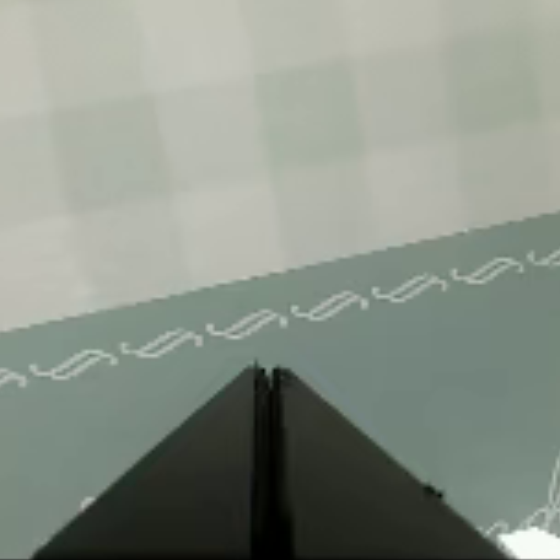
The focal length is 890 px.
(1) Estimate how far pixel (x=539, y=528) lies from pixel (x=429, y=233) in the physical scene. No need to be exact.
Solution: roughly 15 cm
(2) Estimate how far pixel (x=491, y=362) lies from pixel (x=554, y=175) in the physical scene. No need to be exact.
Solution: roughly 9 cm
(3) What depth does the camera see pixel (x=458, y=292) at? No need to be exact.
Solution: roughly 38 cm
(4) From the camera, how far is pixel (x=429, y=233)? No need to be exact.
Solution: roughly 37 cm
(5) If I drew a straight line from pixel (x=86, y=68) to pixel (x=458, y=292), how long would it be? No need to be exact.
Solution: roughly 18 cm
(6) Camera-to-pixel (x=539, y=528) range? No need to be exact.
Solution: roughly 40 cm
